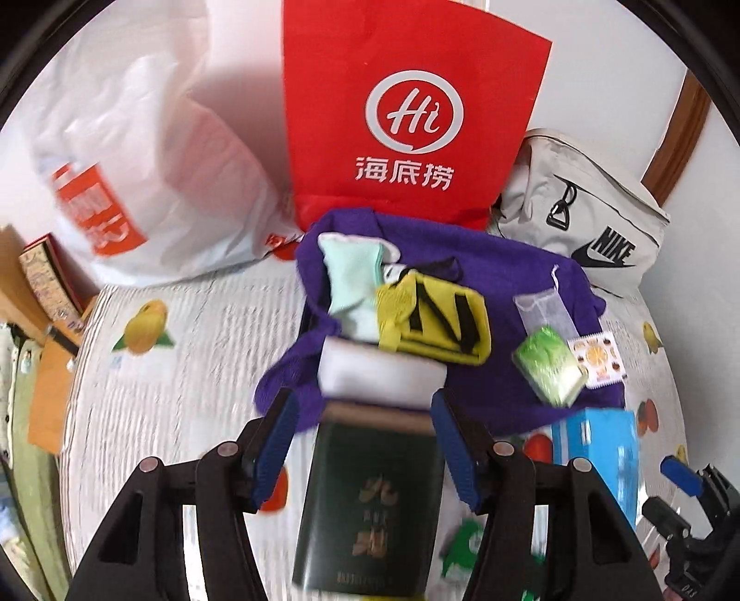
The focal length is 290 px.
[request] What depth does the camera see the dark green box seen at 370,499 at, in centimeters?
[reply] 13.4
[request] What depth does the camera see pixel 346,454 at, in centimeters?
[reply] 14.7
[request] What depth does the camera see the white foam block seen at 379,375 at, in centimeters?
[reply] 17.1
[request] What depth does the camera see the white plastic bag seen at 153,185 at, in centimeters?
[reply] 14.0
